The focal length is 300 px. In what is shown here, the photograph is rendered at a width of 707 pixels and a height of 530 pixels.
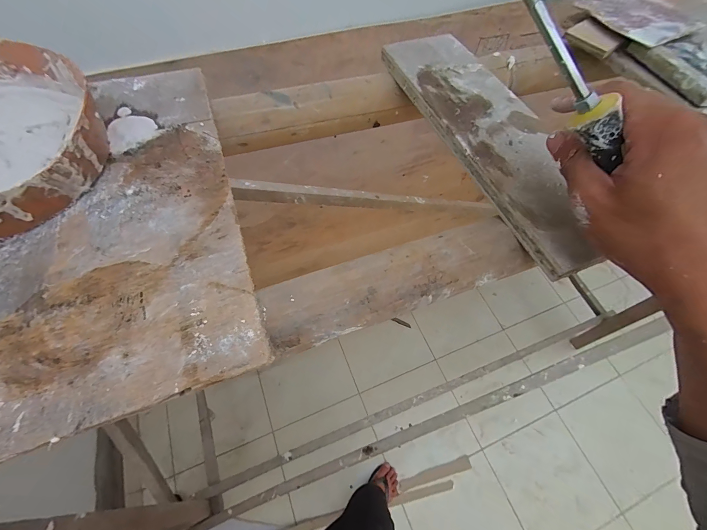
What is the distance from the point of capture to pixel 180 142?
0.284m

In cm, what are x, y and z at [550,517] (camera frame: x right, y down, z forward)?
(77.2, 99.1, 117.7)

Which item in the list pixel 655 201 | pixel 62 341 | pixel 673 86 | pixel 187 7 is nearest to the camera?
pixel 655 201

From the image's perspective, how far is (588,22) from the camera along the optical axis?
40.1 cm

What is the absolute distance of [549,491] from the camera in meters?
1.218

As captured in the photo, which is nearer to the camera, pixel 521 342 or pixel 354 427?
pixel 354 427

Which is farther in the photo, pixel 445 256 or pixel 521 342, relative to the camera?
pixel 521 342

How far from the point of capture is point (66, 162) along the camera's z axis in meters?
0.222

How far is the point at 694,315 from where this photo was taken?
161mm

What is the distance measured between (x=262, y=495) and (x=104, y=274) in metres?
0.945

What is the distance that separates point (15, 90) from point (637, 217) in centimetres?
49.6

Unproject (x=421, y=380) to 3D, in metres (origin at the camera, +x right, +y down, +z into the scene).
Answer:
(0.312, 0.527, 1.375)

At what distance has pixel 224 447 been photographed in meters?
1.259

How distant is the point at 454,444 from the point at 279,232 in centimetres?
114.4

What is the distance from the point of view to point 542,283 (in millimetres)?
1605

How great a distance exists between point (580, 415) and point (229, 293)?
1740 mm

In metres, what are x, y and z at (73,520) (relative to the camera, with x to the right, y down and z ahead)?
(-0.355, 0.324, 0.381)

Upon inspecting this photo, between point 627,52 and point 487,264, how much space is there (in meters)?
0.383

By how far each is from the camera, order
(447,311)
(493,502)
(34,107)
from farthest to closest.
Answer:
1. (447,311)
2. (493,502)
3. (34,107)

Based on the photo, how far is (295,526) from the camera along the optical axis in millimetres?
1122

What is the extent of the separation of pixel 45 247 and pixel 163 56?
0.470 m

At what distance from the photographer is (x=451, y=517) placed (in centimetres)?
116.9

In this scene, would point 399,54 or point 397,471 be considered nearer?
point 399,54
